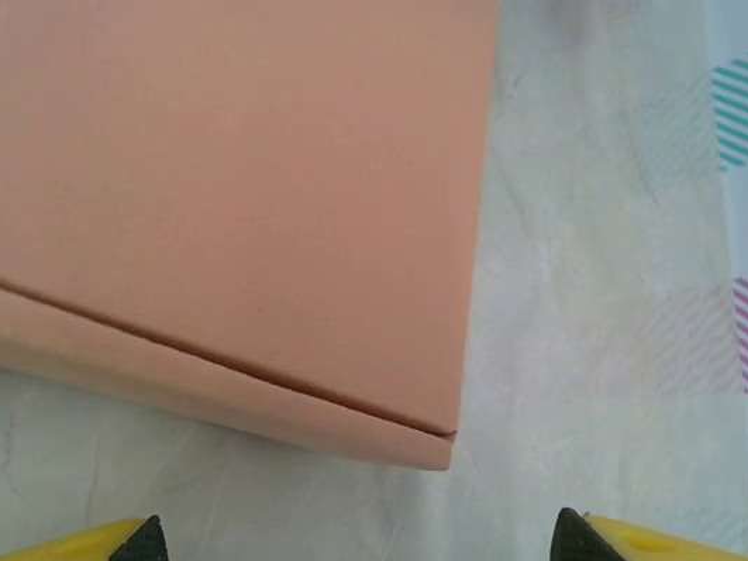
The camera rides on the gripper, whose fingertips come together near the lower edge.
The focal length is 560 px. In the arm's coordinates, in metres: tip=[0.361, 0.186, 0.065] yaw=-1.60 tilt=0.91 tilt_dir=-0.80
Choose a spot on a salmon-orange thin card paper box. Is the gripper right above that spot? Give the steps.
Salmon-orange thin card paper box: pixel (195, 207)
Spot straight below the gripper: (212, 512)
Offset right in the image ≈ -0.026 m
Offset up in the image ≈ 0.057 m
Image right, in the arm's axes = (cos(yaw), sin(yaw)) = (cos(-1.60), sin(-1.60)) = (-0.029, -1.000)
Image up, in the arm's axes = (-sin(yaw), cos(yaw)) = (1.000, -0.029)
Move = offset right × image right + offset up × image up = -0.026 × (-0.029, -1.000) + 0.057 × (1.000, -0.029) = (0.058, 0.024) m
Target = tip + move = (0.361, 0.186) + (0.058, 0.024) = (0.419, 0.210) m
Distance to move = √(0.058² + 0.024²) = 0.063 m
Lined up (within 0.02 m)? 0.063 ≥ 0.02, so no
